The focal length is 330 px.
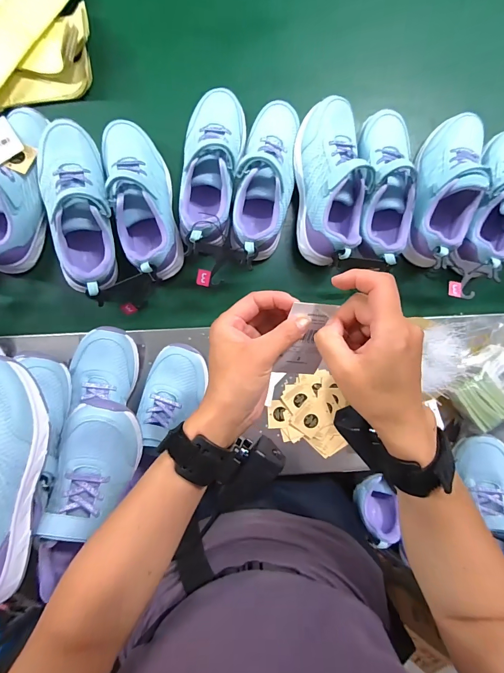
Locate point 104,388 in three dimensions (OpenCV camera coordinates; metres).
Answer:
(-0.199, 0.070, 0.448)

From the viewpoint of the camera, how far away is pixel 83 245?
50.1cm

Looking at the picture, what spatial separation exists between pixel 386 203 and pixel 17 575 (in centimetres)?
64.3

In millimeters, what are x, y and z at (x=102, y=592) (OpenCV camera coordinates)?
(-108, 185, 240)

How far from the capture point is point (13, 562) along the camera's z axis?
0.32 m

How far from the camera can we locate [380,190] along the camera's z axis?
47.6 cm

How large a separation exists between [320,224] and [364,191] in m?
0.08

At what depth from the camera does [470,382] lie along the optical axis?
0.49 m

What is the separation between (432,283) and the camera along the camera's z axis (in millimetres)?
578

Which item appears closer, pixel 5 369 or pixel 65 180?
pixel 5 369

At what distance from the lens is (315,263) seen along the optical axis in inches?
20.67

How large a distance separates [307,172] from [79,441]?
47.2 cm

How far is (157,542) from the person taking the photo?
0.27 m

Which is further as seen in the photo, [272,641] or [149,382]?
[149,382]

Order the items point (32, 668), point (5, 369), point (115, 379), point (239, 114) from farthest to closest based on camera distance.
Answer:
point (239, 114) > point (115, 379) > point (5, 369) > point (32, 668)

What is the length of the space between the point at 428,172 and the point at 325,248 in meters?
0.22

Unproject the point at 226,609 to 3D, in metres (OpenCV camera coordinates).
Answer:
(-0.020, 0.220, 0.268)

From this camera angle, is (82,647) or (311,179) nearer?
(82,647)

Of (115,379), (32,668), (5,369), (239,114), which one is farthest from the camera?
(239,114)

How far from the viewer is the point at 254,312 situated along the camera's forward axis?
28.1 centimetres

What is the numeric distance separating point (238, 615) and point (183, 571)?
130 mm

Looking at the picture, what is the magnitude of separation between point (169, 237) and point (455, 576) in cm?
49.3

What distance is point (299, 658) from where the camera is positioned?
0.718 ft
